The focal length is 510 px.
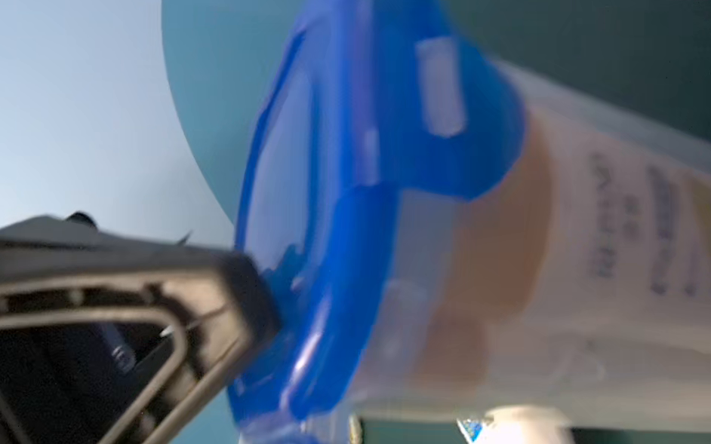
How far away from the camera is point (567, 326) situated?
0.295ft

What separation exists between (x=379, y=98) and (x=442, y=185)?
15mm

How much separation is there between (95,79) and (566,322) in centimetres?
70.8

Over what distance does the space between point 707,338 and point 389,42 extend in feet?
0.272

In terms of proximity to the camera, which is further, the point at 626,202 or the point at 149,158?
the point at 149,158

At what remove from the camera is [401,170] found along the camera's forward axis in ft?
0.237

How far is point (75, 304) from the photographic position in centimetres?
8.9

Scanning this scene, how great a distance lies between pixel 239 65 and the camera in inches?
27.95

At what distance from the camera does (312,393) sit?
0.242 ft

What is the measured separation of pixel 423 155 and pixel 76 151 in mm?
704

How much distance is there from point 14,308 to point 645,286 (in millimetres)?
117

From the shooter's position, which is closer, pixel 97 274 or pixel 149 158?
pixel 97 274

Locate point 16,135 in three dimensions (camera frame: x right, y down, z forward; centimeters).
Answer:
(-44.4, -10.7, 63.0)

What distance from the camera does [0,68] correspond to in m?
0.613

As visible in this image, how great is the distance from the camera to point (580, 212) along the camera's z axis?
8.8 cm

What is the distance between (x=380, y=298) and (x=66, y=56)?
71.4cm

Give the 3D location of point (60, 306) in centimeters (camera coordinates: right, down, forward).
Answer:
(-5.5, 1.5, 9.0)

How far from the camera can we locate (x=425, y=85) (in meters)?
0.077

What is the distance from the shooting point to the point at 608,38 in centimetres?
22.0

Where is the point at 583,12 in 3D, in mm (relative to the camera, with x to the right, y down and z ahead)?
(98, -84, 234)
